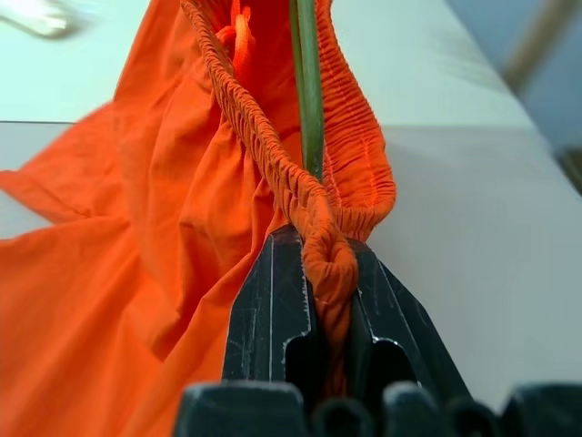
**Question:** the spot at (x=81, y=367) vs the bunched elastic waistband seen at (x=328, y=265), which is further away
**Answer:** The spot at (x=81, y=367)

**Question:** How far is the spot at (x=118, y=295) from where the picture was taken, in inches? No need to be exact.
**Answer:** 9 in

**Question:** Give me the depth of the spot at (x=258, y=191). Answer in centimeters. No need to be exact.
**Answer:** 12 cm

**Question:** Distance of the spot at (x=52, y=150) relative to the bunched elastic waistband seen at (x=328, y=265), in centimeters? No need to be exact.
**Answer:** 34 cm

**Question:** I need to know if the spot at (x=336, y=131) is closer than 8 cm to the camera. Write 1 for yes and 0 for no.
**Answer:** 0

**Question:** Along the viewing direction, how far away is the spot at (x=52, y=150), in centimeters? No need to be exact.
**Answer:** 32 cm

